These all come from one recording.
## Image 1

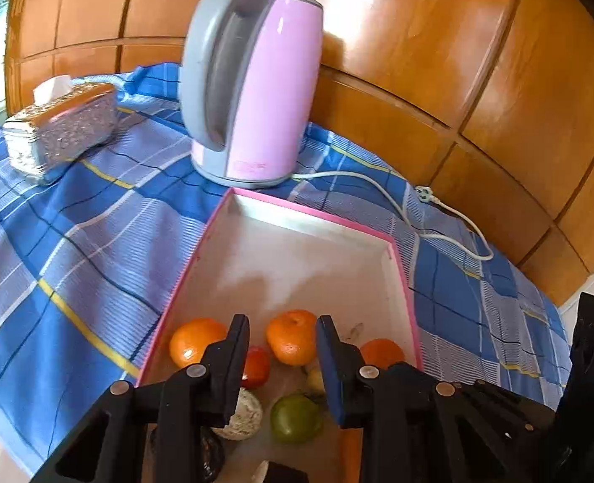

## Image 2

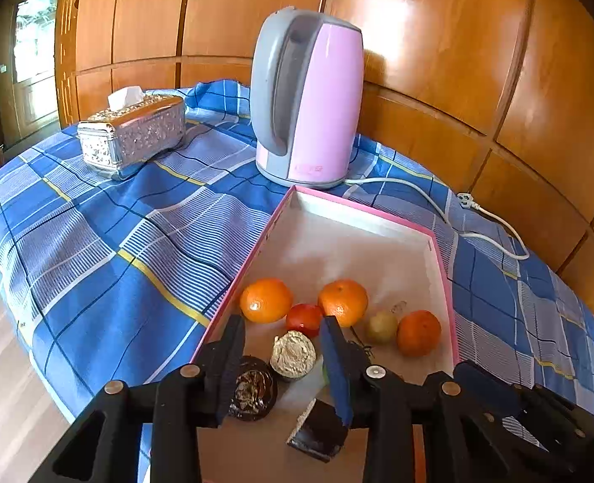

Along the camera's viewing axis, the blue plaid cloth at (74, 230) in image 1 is 17.4 centimeters out.
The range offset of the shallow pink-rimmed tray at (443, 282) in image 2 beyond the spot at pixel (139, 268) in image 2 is 3.4 centimeters.
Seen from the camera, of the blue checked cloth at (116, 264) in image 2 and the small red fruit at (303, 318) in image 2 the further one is the blue checked cloth.
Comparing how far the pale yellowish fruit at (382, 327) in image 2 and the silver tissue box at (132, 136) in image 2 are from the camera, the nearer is the pale yellowish fruit.
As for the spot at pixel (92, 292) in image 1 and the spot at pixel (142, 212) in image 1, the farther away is the spot at pixel (142, 212) in image 1.
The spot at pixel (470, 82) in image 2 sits 33.7 centimeters from the camera.
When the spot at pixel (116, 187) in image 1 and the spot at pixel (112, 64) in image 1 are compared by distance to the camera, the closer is the spot at pixel (116, 187) in image 1.
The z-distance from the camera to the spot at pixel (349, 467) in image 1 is 11.3 centimeters.
